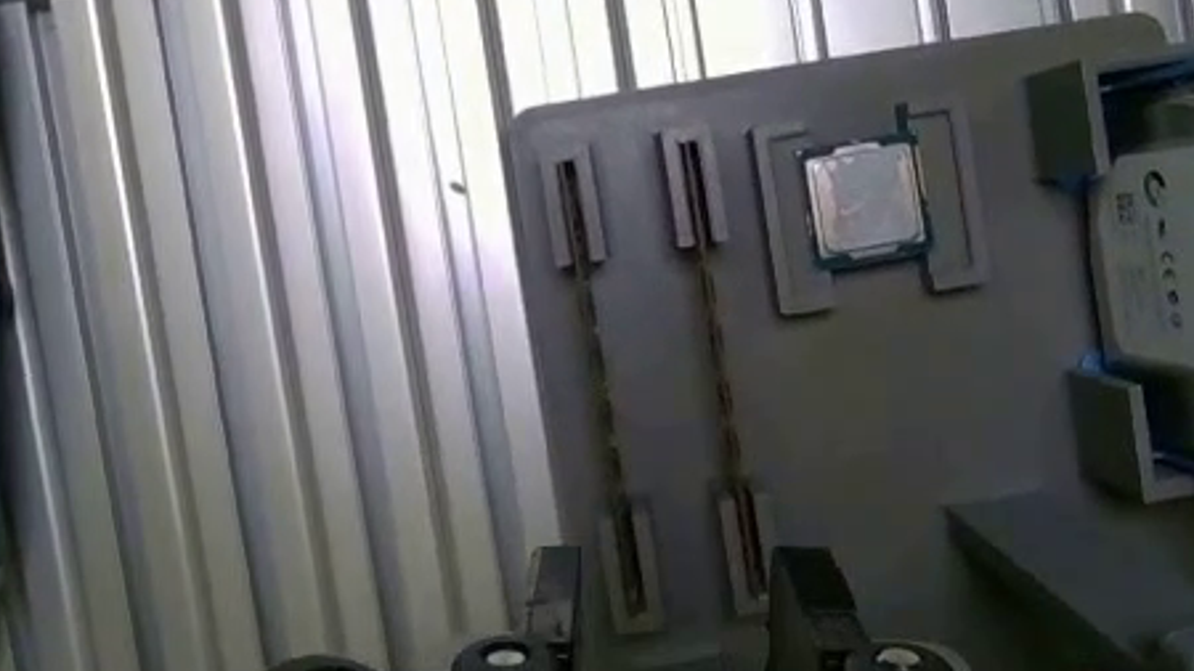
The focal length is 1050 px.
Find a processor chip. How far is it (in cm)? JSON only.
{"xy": [863, 184], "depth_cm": 31.3}
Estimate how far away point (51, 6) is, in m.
0.33
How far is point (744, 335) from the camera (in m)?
0.33
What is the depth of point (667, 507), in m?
0.33
